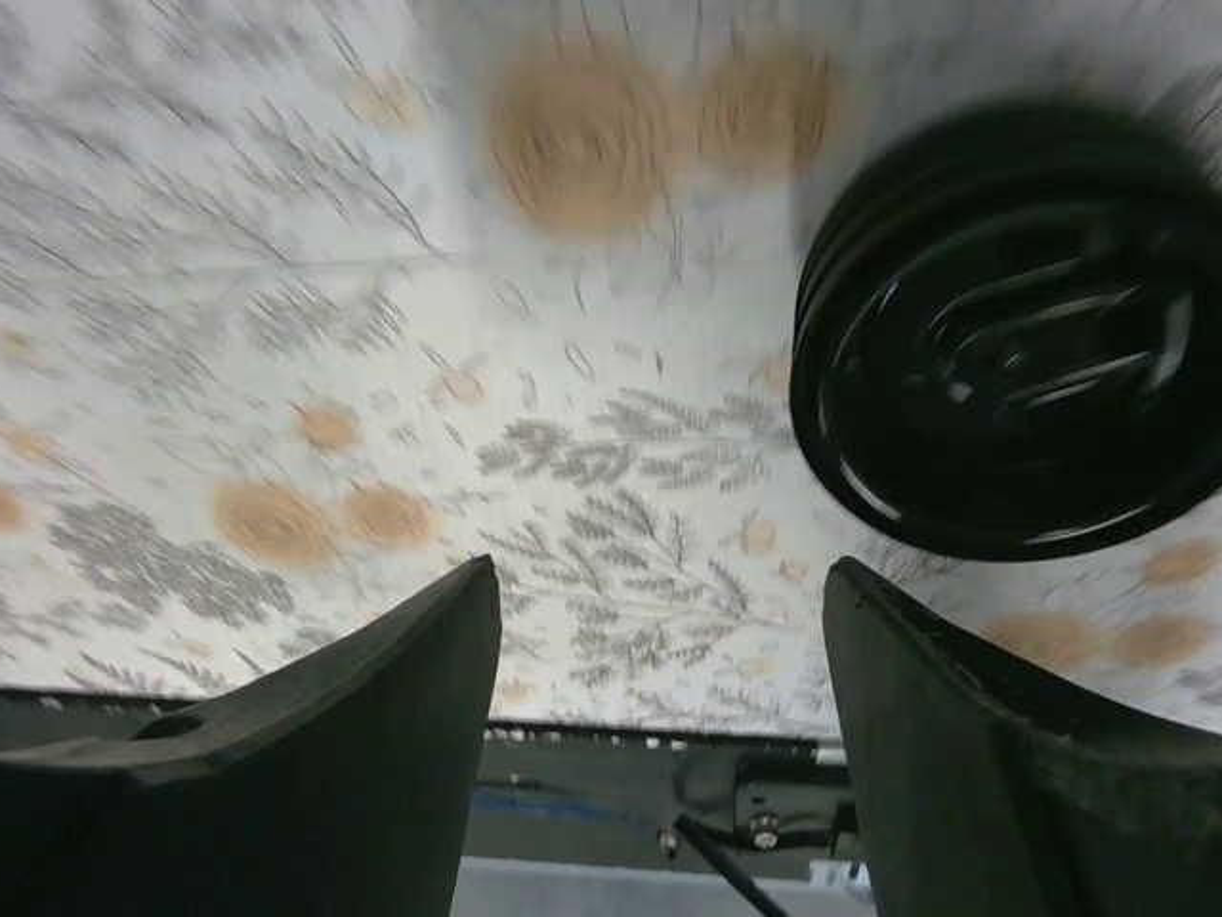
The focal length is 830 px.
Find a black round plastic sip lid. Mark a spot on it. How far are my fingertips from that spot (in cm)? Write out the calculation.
Where the fingertips would meet: pixel (660, 570), depth ≈ 14.9 cm
Black round plastic sip lid: pixel (1047, 344), depth ≈ 16.6 cm
Ahead = object depth - fingertip depth = 16.6 - 14.9 = 1.7 cm
Right of the fingertips ≈ 7.8 cm
Down from the fingertips ≈ -4.3 cm
Straight-line distance = √(ahead² + right² + down²) = √(1.7² + 7.8² + (-4.3)²) = 9.1 cm
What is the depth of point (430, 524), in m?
0.270
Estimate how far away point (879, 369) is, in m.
0.169
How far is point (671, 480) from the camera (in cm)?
24.8
